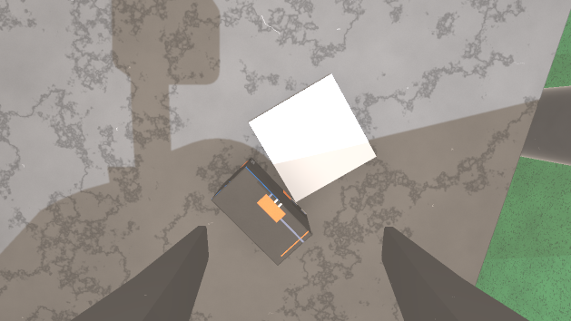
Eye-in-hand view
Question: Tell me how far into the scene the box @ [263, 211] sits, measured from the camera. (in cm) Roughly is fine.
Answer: 25 cm.

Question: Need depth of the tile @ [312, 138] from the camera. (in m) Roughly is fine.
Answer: 0.29 m.

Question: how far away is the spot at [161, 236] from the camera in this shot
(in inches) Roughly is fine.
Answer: 12 in.

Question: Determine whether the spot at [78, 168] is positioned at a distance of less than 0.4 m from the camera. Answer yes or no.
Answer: Yes.

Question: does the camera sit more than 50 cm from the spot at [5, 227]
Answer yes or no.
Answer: No.

